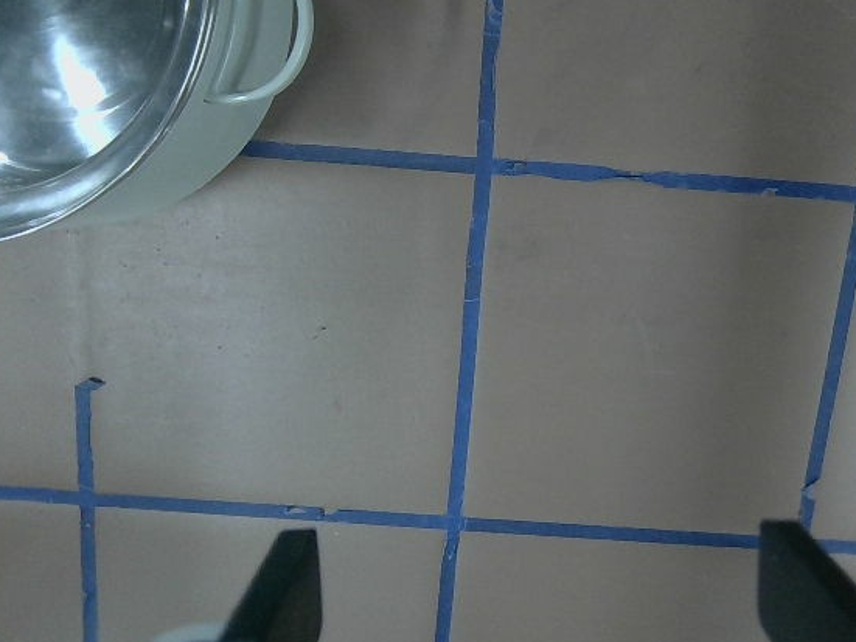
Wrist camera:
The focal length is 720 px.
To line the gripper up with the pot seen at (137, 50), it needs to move 193mm to the left.
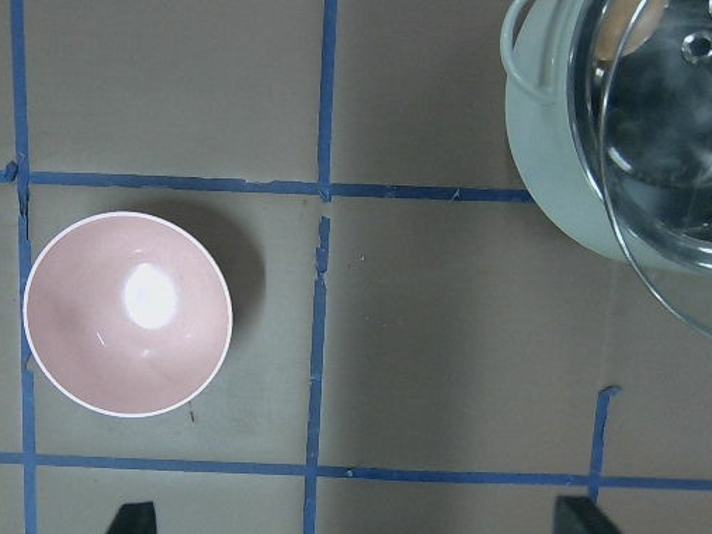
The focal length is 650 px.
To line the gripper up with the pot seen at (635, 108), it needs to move 222mm to the right.
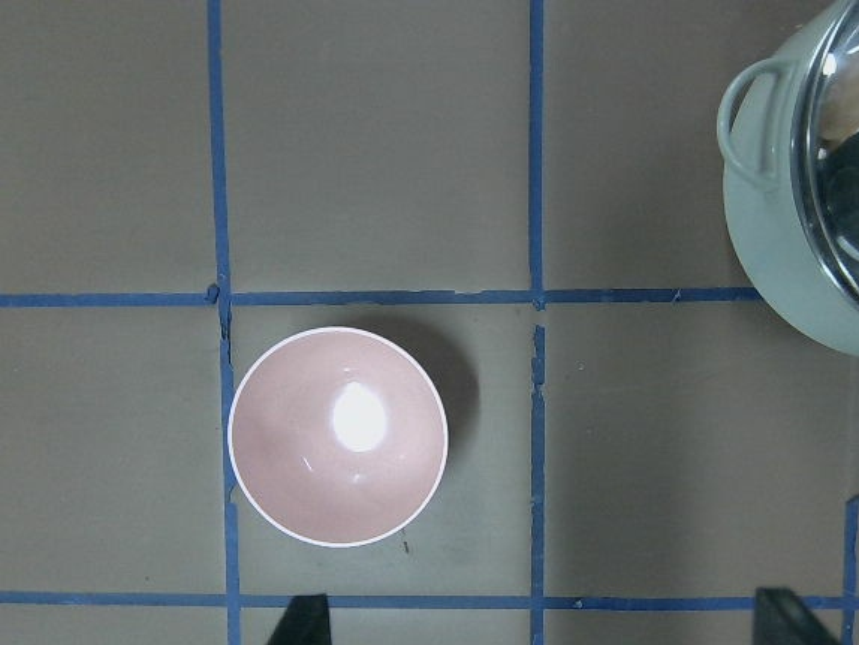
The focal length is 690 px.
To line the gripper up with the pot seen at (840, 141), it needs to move 221mm to the right.
